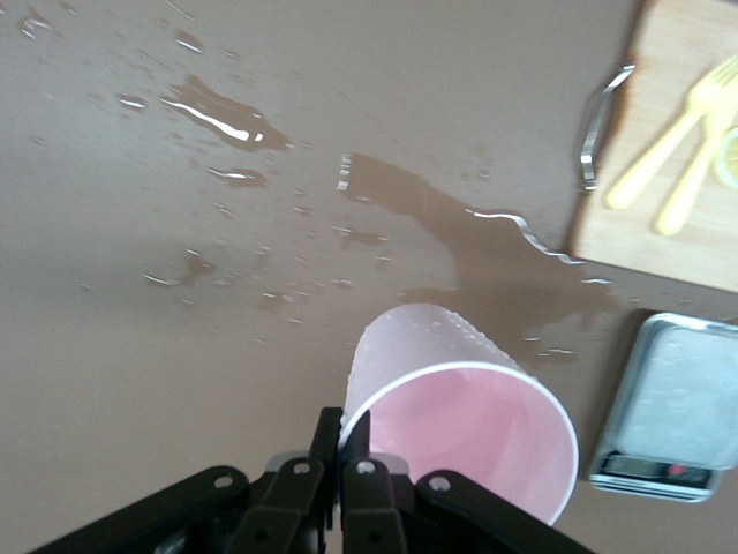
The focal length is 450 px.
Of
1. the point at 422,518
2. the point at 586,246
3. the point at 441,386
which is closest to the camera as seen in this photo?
the point at 422,518

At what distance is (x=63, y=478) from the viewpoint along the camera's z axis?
442 mm

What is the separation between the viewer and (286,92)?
1.250ft

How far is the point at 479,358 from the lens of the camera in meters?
0.150

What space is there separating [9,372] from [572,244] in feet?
1.792

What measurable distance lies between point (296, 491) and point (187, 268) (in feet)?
1.121

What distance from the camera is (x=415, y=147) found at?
0.401 meters

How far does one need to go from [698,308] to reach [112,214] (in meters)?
0.582

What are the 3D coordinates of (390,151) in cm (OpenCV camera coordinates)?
(1.6, -11.6, 40.0)

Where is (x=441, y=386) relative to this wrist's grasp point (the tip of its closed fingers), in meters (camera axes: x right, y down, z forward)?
(0.044, -0.011, 0.057)

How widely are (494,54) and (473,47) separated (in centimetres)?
2.0

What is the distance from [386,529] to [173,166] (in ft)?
1.237

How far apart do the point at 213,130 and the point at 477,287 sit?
280mm

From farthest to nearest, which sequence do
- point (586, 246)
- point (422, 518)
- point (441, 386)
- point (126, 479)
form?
point (126, 479)
point (586, 246)
point (441, 386)
point (422, 518)

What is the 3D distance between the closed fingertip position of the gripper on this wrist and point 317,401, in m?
0.293

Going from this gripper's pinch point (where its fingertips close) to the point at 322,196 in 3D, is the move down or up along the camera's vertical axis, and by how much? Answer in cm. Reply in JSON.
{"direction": "up", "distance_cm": 13.9}

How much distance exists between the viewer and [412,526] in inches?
4.28

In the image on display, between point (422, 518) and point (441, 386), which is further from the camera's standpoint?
point (441, 386)

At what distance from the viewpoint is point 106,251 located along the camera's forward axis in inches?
15.62

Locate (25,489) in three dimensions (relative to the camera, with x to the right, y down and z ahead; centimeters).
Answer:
(-34.4, 20.6, 44.1)

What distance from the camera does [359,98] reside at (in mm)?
387

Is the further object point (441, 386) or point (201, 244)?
point (201, 244)

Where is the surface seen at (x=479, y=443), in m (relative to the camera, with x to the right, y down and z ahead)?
(0.046, 0.069, 0.191)

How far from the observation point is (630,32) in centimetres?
39.4

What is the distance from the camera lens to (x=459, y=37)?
15.10 inches

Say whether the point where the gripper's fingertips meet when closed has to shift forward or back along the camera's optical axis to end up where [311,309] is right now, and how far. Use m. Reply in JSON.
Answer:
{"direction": "forward", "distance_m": 0.262}

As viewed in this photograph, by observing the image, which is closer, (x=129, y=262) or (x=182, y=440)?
(x=129, y=262)
